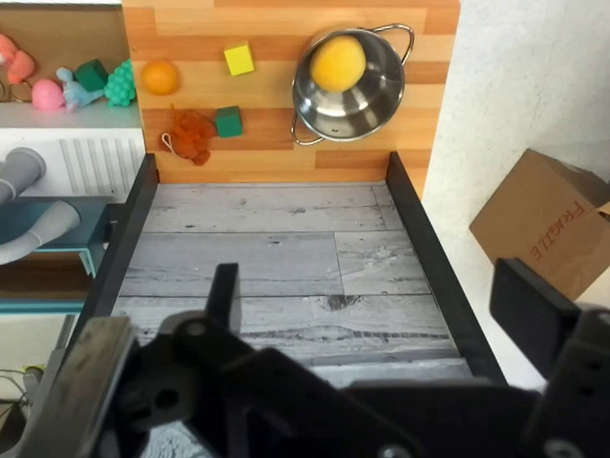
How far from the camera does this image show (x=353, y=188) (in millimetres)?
653

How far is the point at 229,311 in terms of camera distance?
125 mm

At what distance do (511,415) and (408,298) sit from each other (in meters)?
0.374

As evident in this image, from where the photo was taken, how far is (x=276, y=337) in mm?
412

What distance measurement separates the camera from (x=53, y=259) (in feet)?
2.040

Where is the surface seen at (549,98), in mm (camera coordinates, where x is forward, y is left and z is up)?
(1155, -598, 320)

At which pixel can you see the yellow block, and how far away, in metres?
(238,58), 0.543 metres

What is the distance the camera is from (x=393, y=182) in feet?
2.060

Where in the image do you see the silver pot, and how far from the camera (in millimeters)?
(377, 105), 590 millimeters

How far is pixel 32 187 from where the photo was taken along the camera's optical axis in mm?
644

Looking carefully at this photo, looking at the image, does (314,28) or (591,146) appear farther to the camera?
(591,146)

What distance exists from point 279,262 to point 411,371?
188 mm

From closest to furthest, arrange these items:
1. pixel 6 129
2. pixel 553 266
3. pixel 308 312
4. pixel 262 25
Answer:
pixel 308 312 → pixel 262 25 → pixel 6 129 → pixel 553 266

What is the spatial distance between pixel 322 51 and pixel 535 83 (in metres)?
0.811

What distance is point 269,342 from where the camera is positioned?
1.330 feet

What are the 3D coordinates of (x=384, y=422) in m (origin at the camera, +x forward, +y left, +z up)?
(0.075, -0.013, -0.031)

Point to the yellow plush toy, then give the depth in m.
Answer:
(338, 63), 0.544 m

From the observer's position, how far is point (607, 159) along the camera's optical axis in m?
1.253

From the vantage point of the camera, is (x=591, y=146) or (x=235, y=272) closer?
(x=235, y=272)

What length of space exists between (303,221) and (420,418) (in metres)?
0.496
